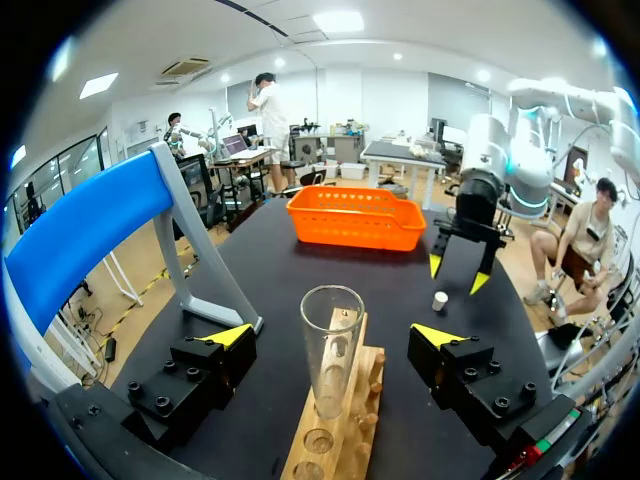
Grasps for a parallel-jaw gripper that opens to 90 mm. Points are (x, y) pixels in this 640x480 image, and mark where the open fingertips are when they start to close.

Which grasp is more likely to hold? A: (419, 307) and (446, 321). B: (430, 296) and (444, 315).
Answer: B

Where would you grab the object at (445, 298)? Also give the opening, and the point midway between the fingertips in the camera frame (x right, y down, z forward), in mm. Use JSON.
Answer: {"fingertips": [[426, 300], [448, 310]], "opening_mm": 42, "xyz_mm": [176, 91, 308]}

